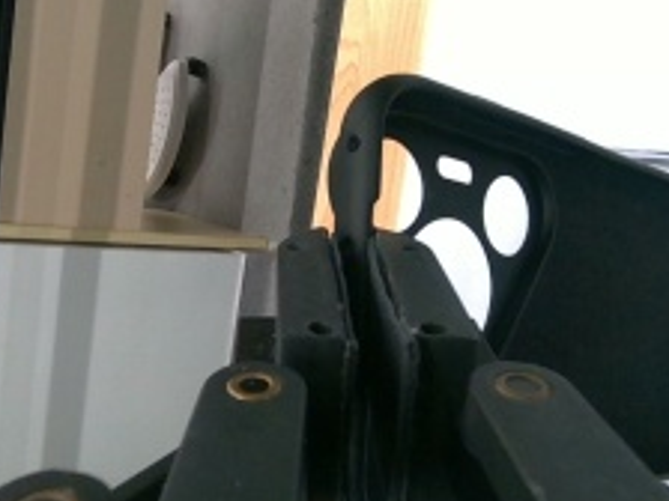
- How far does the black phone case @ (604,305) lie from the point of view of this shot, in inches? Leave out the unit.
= 6.3
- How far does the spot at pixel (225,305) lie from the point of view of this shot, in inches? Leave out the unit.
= 58.2
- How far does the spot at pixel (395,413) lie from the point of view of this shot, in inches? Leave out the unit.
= 3.1
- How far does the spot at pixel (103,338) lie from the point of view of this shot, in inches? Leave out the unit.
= 51.0
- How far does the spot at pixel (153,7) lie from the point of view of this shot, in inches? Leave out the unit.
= 50.5
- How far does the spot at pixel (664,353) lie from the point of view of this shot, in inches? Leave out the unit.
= 6.7
